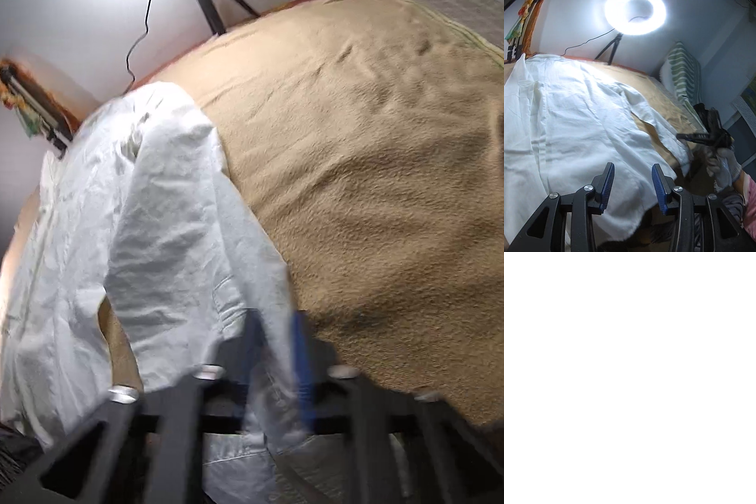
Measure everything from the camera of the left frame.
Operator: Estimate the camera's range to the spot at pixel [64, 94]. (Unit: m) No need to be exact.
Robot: about 0.50 m
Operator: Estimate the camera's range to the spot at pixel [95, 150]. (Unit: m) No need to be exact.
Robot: about 0.41 m
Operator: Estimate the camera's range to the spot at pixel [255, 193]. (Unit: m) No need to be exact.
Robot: about 0.18 m
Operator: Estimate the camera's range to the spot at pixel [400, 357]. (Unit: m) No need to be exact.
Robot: about 0.11 m
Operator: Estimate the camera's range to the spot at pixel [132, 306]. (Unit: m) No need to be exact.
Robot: about 0.18 m
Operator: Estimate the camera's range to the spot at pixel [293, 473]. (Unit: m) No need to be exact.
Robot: about 0.10 m
